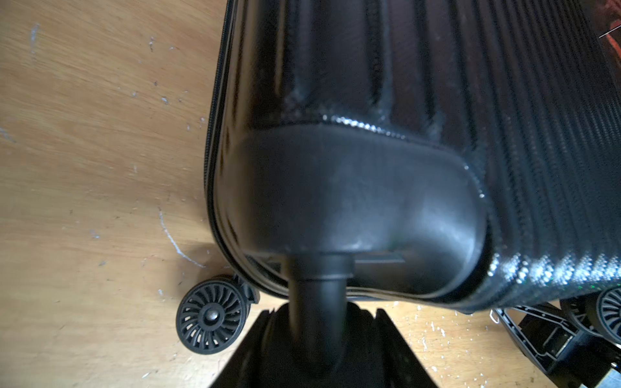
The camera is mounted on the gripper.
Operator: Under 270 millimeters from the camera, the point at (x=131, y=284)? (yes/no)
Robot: yes
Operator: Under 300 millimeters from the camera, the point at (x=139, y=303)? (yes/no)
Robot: yes
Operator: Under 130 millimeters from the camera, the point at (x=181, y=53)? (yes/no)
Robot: no
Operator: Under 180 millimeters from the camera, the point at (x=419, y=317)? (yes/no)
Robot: no
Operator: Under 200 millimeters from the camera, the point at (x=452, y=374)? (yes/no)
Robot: no
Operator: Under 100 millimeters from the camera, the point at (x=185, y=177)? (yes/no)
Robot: no
